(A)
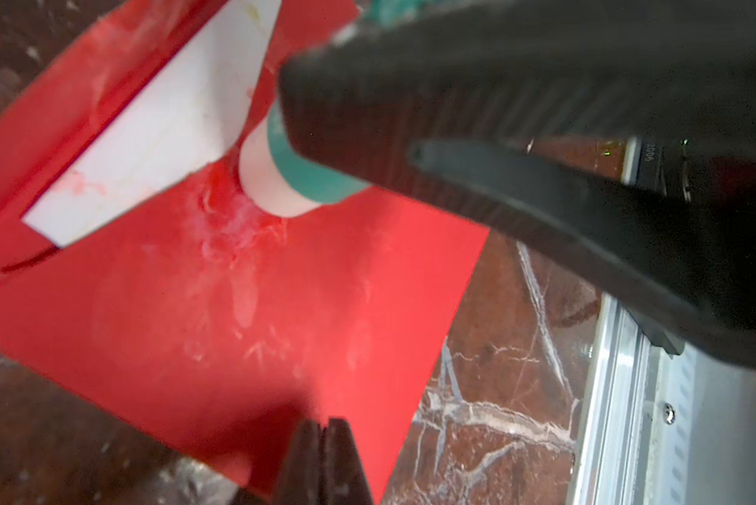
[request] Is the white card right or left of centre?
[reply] Left
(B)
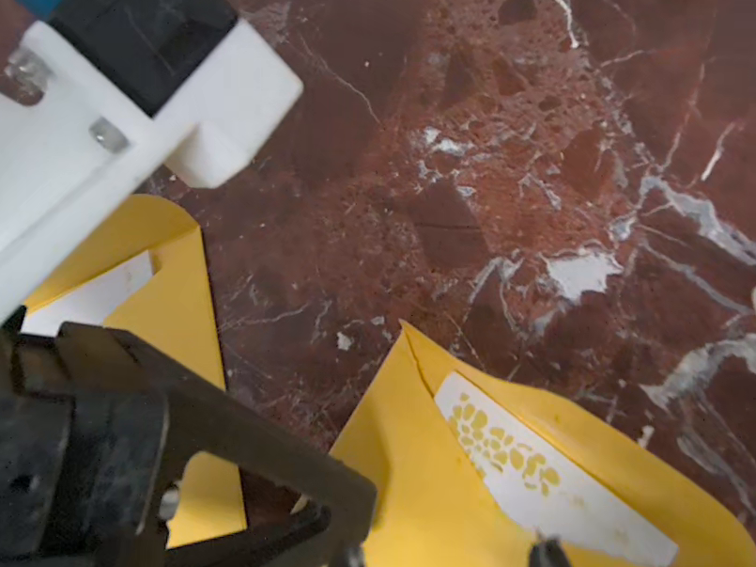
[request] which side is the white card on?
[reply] Right
